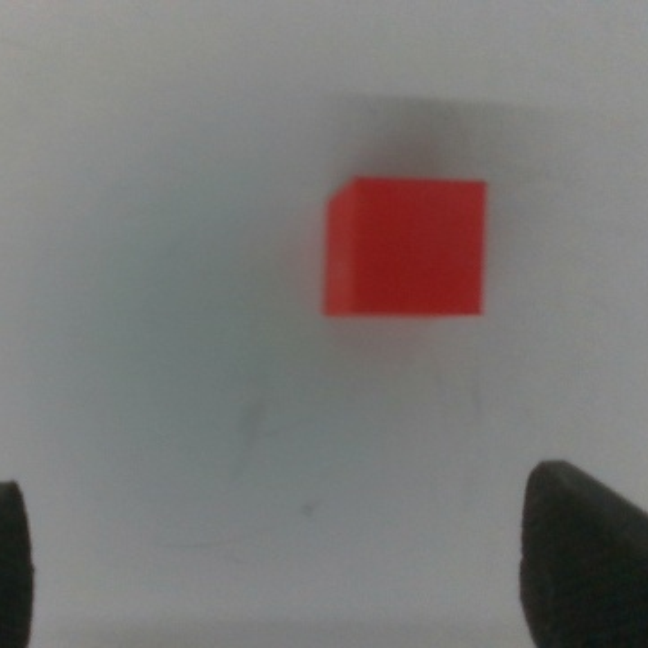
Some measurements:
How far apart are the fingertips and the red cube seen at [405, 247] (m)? 0.172
